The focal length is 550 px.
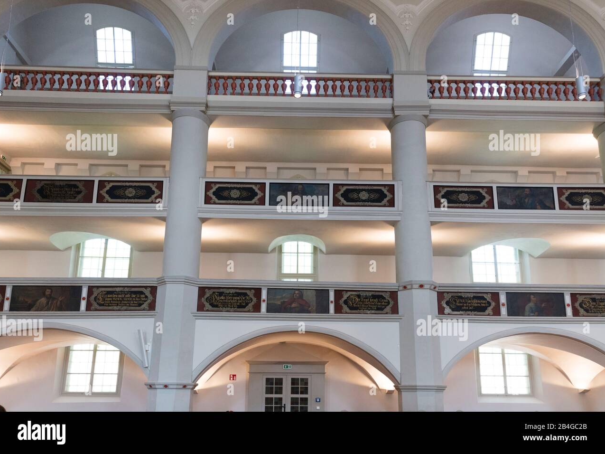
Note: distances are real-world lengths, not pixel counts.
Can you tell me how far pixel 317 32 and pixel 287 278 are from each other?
768 cm

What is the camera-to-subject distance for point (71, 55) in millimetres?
17106

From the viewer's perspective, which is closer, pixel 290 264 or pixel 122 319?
pixel 122 319

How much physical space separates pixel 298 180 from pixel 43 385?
9.22 metres

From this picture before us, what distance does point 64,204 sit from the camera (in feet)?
42.4

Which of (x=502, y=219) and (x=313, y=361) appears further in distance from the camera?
(x=313, y=361)

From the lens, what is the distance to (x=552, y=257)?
16128 millimetres

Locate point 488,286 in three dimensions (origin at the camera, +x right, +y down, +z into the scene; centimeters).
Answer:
(427, 137, 1251)

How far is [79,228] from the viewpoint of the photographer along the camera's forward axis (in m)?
13.7

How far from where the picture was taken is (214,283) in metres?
12.4

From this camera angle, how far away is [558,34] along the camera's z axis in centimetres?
1668

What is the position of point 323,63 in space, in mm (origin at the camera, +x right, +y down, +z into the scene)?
(660, -5170, 17251)

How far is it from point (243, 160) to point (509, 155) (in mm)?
7797

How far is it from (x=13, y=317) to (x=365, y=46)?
1244cm

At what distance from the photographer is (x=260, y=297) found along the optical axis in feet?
40.8

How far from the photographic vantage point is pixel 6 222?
1336 centimetres

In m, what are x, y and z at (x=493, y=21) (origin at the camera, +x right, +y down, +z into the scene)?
(5.90, -6.33, 16.82)

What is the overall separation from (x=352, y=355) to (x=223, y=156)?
6837 millimetres

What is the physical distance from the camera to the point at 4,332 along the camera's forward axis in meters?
12.0

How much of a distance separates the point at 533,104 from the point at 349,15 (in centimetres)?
529
